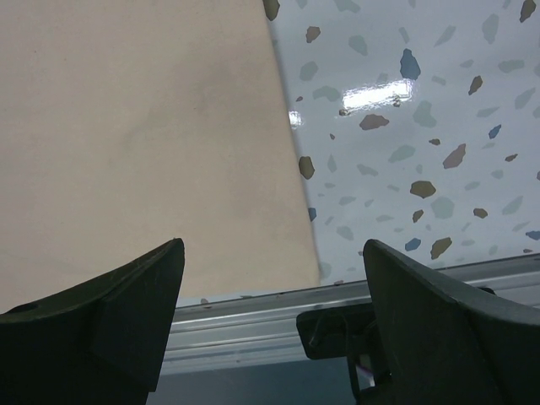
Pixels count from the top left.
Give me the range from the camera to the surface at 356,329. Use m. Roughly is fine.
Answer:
I'd say 0.35 m.
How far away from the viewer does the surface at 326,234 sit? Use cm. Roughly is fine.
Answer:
Around 30 cm.
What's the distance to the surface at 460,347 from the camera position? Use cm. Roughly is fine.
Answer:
The depth is 7 cm.
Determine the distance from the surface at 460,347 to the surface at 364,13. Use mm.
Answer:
I'd say 210 mm.
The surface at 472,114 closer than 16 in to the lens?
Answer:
Yes
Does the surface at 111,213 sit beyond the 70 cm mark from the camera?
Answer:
No
